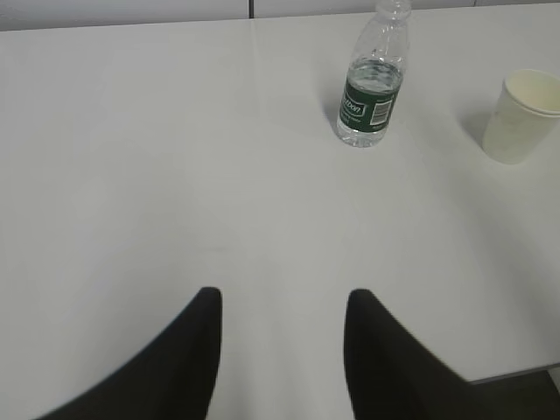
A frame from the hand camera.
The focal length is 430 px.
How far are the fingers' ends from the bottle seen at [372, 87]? 36.2 cm.
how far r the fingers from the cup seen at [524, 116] 41.5 cm.
